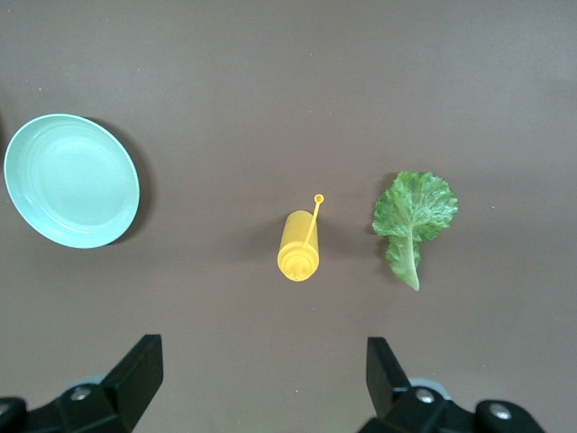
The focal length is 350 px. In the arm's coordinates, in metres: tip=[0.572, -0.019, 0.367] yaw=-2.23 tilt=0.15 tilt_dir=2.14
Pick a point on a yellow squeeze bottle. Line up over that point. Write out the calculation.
Yellow squeeze bottle: at (297, 259)
Spot straight below the gripper: (293, 194)
Gap right in the image ≈ 0.010 m
Gap up in the image ≈ -0.044 m
Image right, in the arm's axes = (cos(yaw), sin(yaw)) = (cos(-2.23), sin(-2.23)) = (-0.612, -0.790)
Image up, in the arm's axes = (-sin(yaw), cos(yaw)) = (0.790, -0.612)
Move = gap right * image right + gap up * image up = 0.010 * (-0.612, -0.790) + (-0.044) * (0.790, -0.612) = (-0.041, 0.019) m
Goal = tip + move = (0.572, -0.019) + (-0.041, 0.019) = (0.531, 0.000) m
Distance to move = sqrt((-0.041)^2 + 0.019^2) = 0.045 m
Lined up to begin with (within 0.02 m)? 0.045 >= 0.02, so no
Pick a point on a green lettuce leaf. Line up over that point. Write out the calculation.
Green lettuce leaf: at (419, 207)
Spot straight below the gripper: (293, 194)
Gap right in the image ≈ 0.183 m
Gap up in the image ≈ -0.015 m
Image right, in the arm's axes = (cos(yaw), sin(yaw)) = (cos(-2.23), sin(-2.23)) = (-0.612, -0.790)
Image up, in the arm's axes = (-sin(yaw), cos(yaw)) = (0.790, -0.612)
Move = gap right * image right + gap up * image up = 0.183 * (-0.612, -0.790) + (-0.015) * (0.790, -0.612) = (-0.124, -0.135) m
Goal = tip + move = (0.572, -0.019) + (-0.124, -0.135) = (0.448, -0.154) m
Distance to move = sqrt((-0.124)^2 + (-0.135)^2) = 0.183 m
Lined up to begin with (within 0.02 m)? 0.183 >= 0.02, so no
